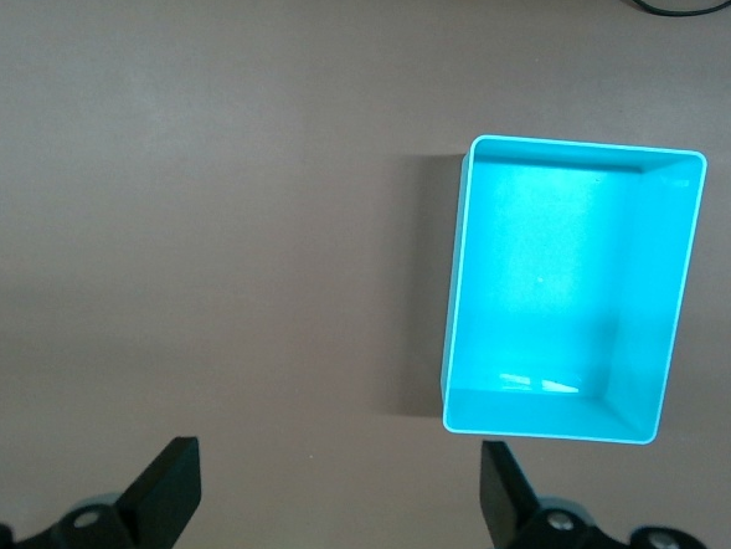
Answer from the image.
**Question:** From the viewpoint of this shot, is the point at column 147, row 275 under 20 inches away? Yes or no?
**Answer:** no

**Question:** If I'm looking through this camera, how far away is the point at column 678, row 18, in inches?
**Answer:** approx. 21.6 inches

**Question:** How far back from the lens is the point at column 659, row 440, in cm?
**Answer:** approx. 63.9 centimetres

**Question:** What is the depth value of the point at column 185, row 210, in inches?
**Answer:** approx. 23.7 inches

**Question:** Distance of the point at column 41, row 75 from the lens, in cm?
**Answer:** approx. 57.9 centimetres

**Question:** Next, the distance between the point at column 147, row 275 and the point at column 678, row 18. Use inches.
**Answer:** approx. 28.1 inches

